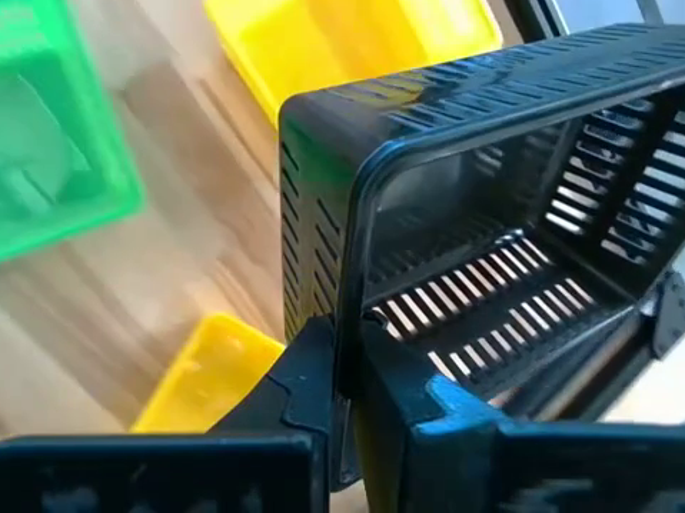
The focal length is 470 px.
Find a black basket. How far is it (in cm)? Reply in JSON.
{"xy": [508, 176], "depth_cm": 18.2}
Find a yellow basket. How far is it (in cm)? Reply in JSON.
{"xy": [229, 355], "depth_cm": 31.6}
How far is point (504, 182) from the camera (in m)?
0.182
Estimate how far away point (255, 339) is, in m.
0.314
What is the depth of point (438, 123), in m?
0.088
